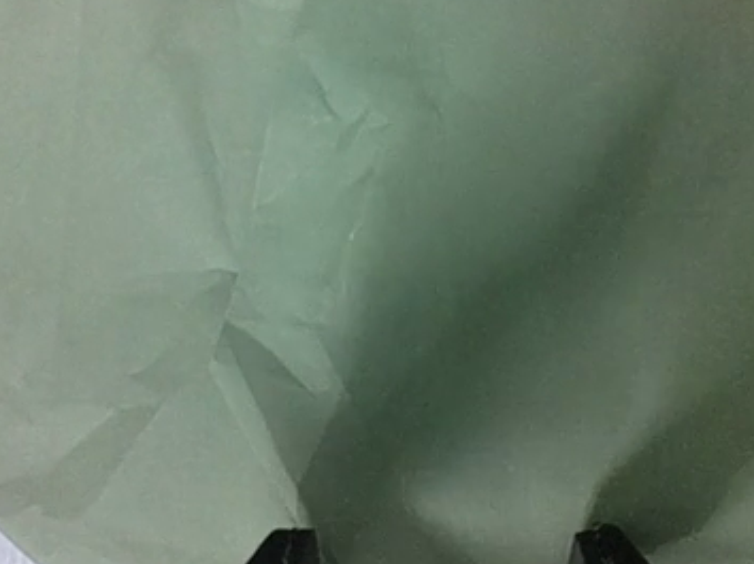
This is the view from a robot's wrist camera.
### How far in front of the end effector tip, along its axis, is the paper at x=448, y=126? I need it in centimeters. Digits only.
2.9

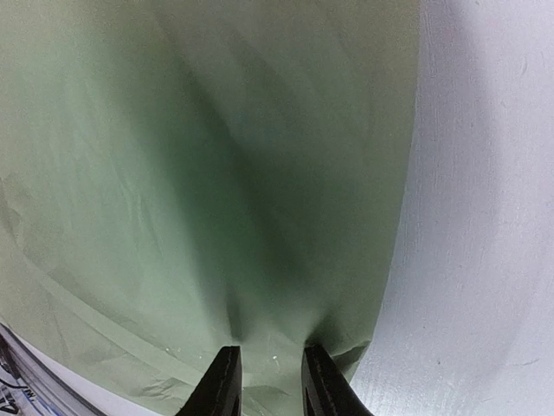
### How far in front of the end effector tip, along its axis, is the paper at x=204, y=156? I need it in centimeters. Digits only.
2.5

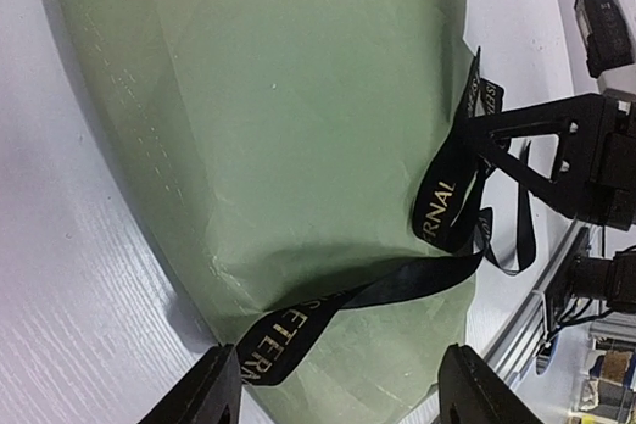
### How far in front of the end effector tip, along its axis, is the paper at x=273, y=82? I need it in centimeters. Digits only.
8.6

